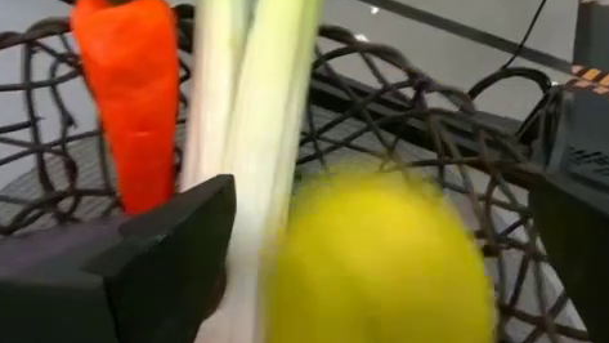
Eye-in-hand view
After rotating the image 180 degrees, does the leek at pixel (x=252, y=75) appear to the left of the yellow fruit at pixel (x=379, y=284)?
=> no
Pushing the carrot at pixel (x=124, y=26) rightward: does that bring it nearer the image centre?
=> yes
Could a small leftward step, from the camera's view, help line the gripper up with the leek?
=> yes
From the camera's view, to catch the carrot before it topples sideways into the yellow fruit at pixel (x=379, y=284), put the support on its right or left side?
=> right
